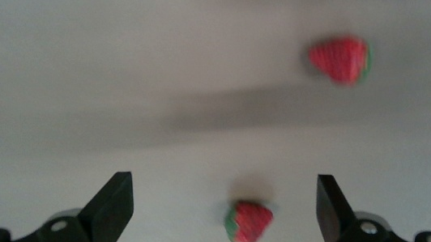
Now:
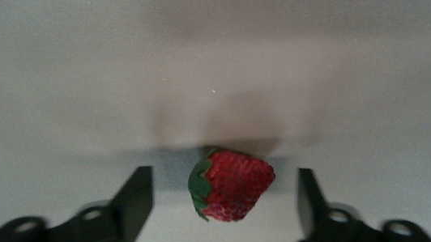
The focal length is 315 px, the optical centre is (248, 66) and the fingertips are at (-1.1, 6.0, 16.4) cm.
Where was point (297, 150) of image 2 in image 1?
[286, 201]
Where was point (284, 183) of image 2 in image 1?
[280, 221]
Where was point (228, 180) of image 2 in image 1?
[247, 222]
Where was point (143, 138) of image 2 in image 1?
[198, 197]
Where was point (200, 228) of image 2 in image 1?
out of view
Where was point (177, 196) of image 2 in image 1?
[217, 231]
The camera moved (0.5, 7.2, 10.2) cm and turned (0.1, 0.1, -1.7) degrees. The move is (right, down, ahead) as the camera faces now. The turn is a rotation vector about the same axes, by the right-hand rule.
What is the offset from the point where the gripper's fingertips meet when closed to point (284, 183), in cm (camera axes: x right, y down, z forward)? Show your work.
Same point in image 1: (280, 221)
Lens distortion: small
With the camera's turn undone = (280, 221) rotated by (-0.1, -0.1, 1.7) degrees = (275, 223)
Disparity in y = 223 − 183 = 40 px
Pixels from centre = 223 − 66 = 157 px
Depth = (focal length × move down − pixels from centre × move ahead) / disparity = (315 × 7.2 − 157 × 10.2) / 40 = (2268 − 1601.4) / 40 = 666.6 / 40 = 16.7 cm
Right of the camera = (x − centre x) × depth / focal length = (284 − 248) × 16.7 / 315 = 1.9 cm
Down from the camera = (y − centre y) × depth / focal length = (183 − 66) × 16.7 / 315 = 6.2 cm
From the fingertips = (right, down, depth) − fingertips = (1.9, 6.2, 16.7) − (-1.1, 6.0, 16.4) = (3.0, 0.2, 0.3) cm
Would closing now pinch that exact spot? maybe
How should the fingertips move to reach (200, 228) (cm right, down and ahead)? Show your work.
Same point in image 1: out of view, so can't triangulate
Depth by eye ≈ 17.1 cm
Right of the camera = (x − centre x) × depth / focal length = (200 − 248) × 17.1 / 315 = -2.6 cm
Down from the camera = (y − centre y) × depth / focal length = (228 − 66) × 17.1 / 315 = 8.8 cm
From the fingertips = (right, down, depth) − fingertips = (-2.6, 8.8, 17.1) − (-1.1, 6.0, 16.4) = (-1.5, 2.8, 0.7) cm
Would closing now pinch that exact spot? no
